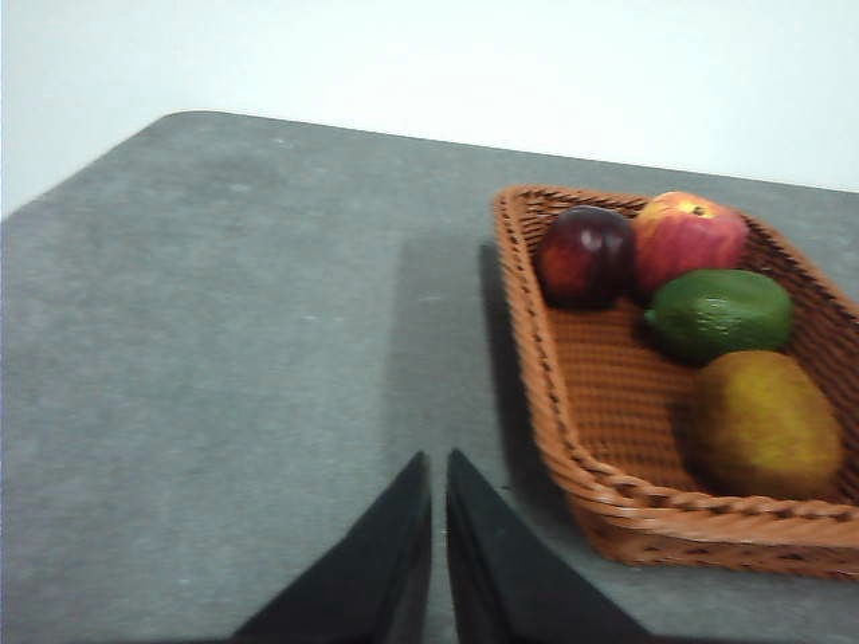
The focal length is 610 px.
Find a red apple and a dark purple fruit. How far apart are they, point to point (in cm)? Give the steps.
Red apple: pixel (687, 235), depth ≈ 37.2 cm
Dark purple fruit: pixel (585, 254), depth ≈ 36.9 cm
Gap in the image plane ≈ 6.4 cm
Depth gap = 37.2 - 36.9 = 0.3 cm
Total distance = sqrt(gap in the image plane^2 + depth gap^2) = sqrt(6.4^2 + 0.3^2) = 6.4 cm
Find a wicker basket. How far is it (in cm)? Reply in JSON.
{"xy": [591, 403], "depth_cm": 31.8}
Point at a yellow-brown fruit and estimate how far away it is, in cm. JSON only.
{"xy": [763, 424], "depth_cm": 24.9}
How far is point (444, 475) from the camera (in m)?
0.275
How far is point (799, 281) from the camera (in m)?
0.372
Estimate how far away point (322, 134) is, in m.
0.681
